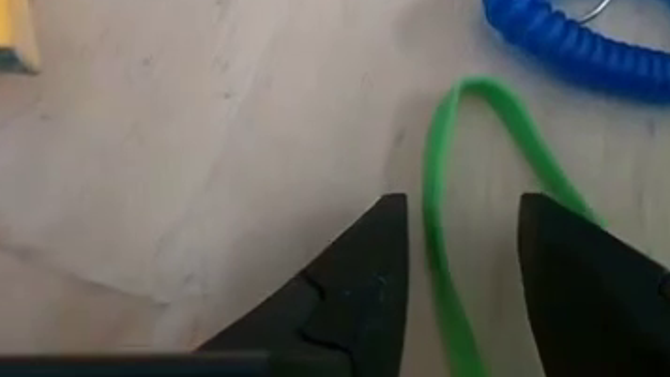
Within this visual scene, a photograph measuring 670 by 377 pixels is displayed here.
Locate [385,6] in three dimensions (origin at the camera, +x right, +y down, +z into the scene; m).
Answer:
(0.010, -0.037, 0.120)

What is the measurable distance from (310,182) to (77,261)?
3.9cm

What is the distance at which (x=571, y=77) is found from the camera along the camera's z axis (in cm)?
11.9

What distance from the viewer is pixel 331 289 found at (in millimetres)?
73

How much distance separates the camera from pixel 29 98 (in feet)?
0.37

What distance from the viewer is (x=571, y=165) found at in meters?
0.12

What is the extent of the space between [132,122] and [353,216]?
0.04 m

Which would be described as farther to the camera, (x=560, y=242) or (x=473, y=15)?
(x=473, y=15)

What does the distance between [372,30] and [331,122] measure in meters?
0.02

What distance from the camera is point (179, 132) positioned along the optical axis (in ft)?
0.37

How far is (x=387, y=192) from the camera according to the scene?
113 millimetres

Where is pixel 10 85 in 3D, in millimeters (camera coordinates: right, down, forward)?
(-55, -18, 112)

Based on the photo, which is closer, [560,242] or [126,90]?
[560,242]

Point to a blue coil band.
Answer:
(618,15)

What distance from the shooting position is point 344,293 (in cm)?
7.2

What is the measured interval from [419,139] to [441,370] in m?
0.04

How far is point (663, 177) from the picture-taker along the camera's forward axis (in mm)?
117
